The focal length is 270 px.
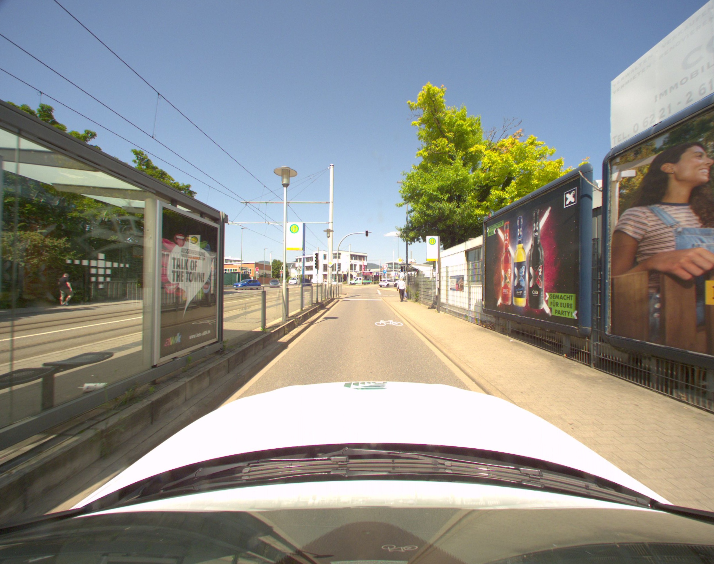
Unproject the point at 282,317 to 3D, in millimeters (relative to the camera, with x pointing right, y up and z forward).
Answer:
(-2480, -1129, 8308)

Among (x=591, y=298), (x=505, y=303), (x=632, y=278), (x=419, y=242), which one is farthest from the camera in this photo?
(x=419, y=242)

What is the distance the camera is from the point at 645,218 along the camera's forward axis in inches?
136

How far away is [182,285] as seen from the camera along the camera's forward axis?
3.48m

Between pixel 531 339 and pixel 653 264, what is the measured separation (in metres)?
3.16

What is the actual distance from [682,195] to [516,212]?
11.3 ft

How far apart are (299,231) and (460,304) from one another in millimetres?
7190

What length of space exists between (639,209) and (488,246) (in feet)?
13.7

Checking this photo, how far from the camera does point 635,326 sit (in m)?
3.56

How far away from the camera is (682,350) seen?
2969mm

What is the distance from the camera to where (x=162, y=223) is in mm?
3086

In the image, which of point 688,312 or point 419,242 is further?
point 419,242

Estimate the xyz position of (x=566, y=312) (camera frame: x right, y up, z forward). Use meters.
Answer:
(3.64, -0.56, 4.75)

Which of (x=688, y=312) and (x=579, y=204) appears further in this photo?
(x=579, y=204)

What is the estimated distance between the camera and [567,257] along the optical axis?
15.6ft

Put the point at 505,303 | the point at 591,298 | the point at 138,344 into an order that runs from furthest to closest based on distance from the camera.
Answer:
the point at 505,303 > the point at 138,344 > the point at 591,298

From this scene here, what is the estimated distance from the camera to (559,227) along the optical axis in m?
4.92

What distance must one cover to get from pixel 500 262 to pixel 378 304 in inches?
426

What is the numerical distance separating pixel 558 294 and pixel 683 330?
195 centimetres

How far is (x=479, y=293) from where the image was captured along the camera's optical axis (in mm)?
9679

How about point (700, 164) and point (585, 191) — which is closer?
point (700, 164)

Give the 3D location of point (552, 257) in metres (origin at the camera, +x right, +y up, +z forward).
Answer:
(3.67, 0.43, 5.13)

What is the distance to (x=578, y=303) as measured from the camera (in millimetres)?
4461
